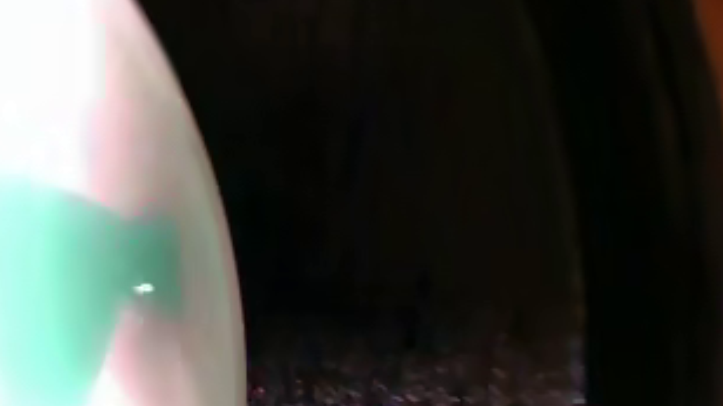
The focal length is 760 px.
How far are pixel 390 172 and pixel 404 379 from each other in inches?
1.27

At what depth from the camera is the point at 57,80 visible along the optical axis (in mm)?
106

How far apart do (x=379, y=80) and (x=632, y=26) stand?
0.134 feet

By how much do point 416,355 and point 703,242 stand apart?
4.9 cm

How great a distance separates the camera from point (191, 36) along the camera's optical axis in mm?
113

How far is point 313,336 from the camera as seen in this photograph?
0.118m

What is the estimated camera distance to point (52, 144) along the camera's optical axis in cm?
10.8

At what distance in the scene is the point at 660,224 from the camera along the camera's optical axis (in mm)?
123

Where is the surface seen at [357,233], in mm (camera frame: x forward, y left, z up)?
(117, 1, -5)

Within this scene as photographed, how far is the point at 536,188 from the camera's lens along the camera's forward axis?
12.0 centimetres

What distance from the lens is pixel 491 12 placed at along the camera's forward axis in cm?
12.0

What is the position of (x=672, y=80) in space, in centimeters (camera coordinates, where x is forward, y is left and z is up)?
(12.3, -4.9, 1.9)

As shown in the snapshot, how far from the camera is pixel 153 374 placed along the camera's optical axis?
111 millimetres

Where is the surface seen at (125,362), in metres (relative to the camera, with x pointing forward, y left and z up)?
(0.111, 0.035, -0.024)

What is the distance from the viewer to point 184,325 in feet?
0.359

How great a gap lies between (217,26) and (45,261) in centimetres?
4.3
